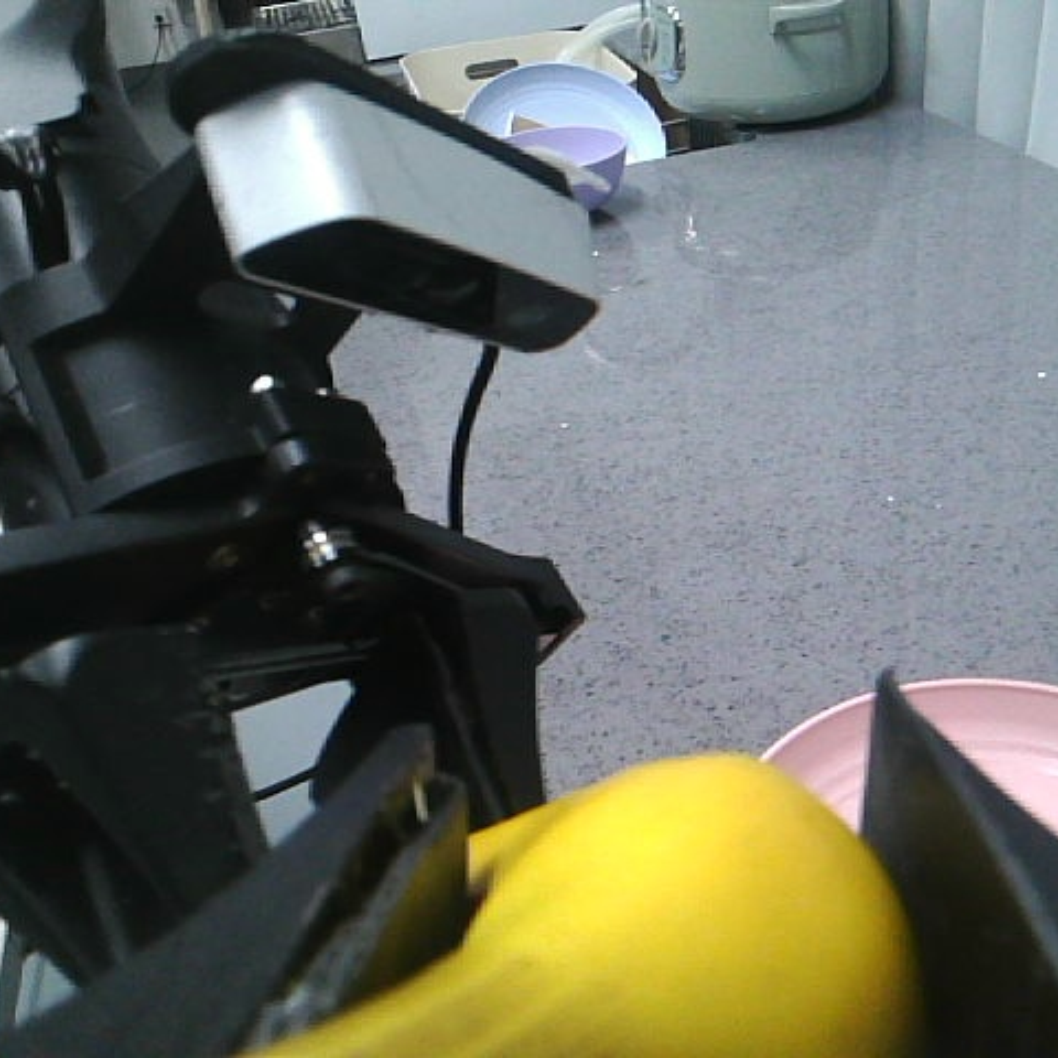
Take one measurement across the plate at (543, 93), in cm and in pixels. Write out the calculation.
Real size ≈ 18.3 cm
Opposite edges: (480, 89), (659, 125)
Size in pixels = √((659 - 480)² + (125 - 89)²) = 183 px
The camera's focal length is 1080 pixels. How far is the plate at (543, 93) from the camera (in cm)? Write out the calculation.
Distance = focal length × real size / size in pixels = 1080 × 18.3 / 183 = 108.0 cm
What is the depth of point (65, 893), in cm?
15.1
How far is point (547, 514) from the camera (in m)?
0.567
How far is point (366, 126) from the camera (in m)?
0.154
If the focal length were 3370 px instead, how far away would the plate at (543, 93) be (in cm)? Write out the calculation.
Distance = focal length × real size / size in pixels = 3370 × 18.3 / 183 = 337.0 cm
